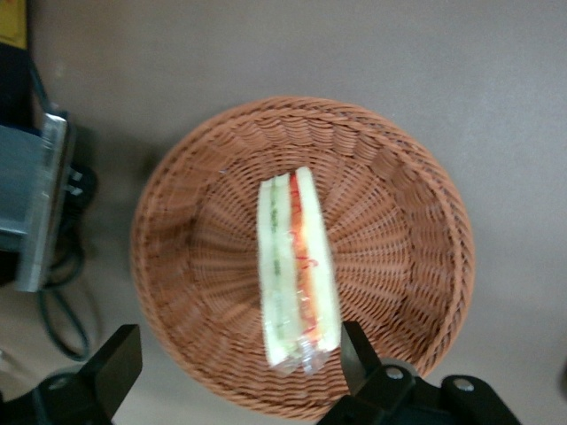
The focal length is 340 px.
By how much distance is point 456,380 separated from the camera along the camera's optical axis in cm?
10.4

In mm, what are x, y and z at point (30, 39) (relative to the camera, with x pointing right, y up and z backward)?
(-242, 169, -325)

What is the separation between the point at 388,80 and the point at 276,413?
324 mm

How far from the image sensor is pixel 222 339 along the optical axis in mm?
355

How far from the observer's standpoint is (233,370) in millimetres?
342

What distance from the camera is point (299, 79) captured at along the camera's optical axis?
30.8cm

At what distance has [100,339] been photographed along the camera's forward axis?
39.9 centimetres

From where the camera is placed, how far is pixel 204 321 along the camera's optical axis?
13.85 inches

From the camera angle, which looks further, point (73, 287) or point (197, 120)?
point (73, 287)

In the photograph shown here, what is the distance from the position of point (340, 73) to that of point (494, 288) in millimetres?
252

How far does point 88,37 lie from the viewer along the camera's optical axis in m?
0.319

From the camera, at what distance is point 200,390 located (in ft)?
1.311

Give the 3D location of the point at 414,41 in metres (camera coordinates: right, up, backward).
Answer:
(0.109, 0.150, -0.290)

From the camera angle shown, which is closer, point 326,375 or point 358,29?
point 358,29

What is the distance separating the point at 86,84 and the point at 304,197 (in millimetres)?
242

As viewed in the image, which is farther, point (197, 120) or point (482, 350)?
point (482, 350)

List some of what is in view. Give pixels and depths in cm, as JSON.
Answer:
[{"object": "sandwich", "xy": [296, 270], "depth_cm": 24.6}, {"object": "basket", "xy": [399, 194], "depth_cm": 30.0}]

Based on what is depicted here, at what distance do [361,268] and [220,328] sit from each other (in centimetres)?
16.0
